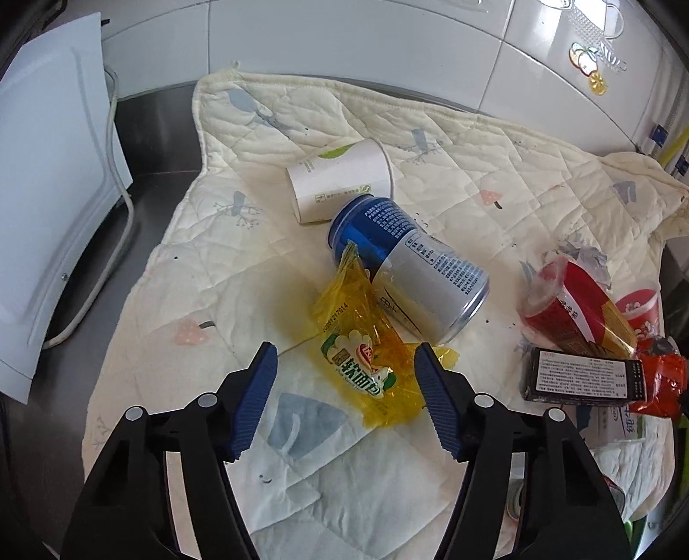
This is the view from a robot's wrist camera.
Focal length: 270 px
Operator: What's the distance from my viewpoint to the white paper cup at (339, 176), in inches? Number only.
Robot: 8.0
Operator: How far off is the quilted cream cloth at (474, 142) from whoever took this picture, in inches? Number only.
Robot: 9.9
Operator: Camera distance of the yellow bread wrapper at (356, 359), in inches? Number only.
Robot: 5.1
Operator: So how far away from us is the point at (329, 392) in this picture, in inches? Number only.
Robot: 6.2
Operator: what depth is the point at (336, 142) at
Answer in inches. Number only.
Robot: 10.2
